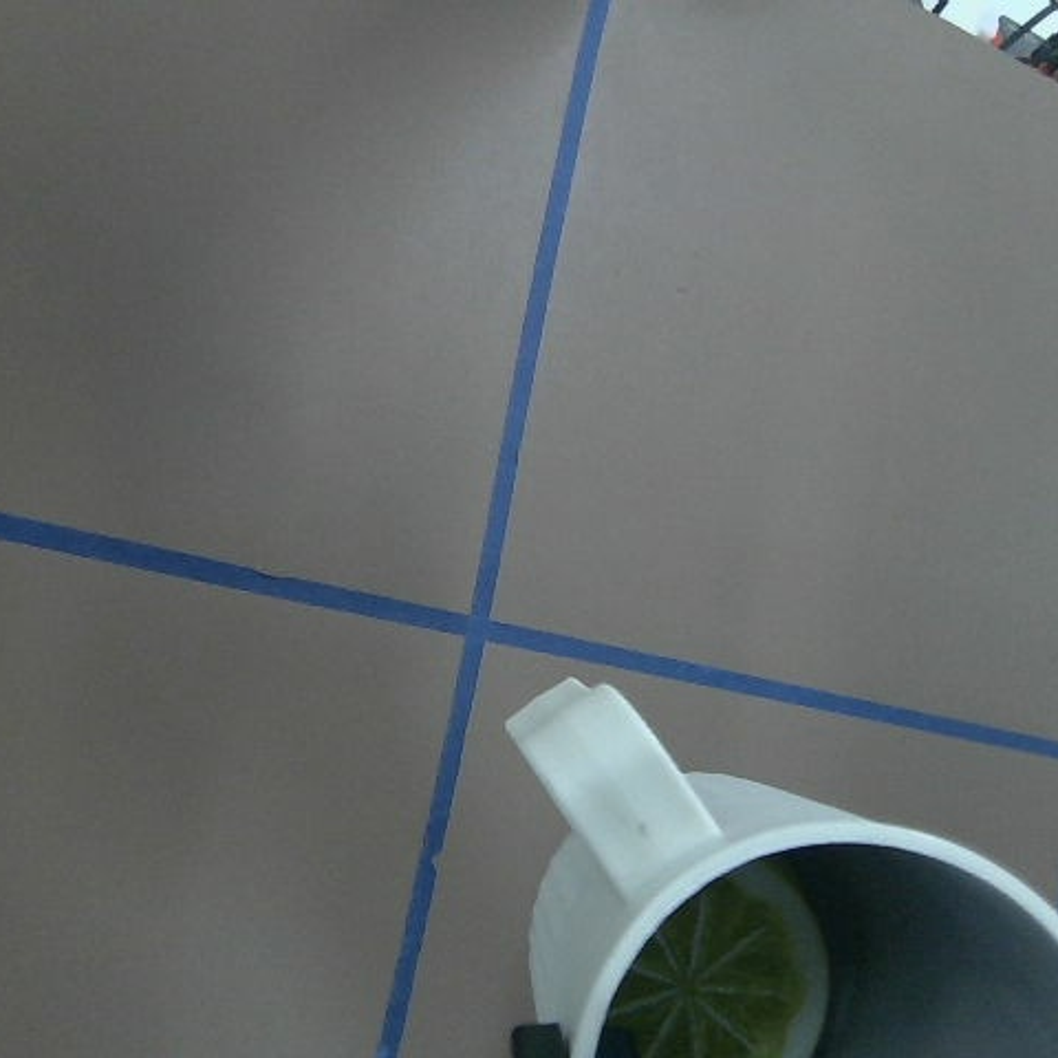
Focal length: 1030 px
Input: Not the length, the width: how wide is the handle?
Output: 22 millimetres
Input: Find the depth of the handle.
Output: 191 millimetres
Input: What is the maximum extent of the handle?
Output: 39 millimetres
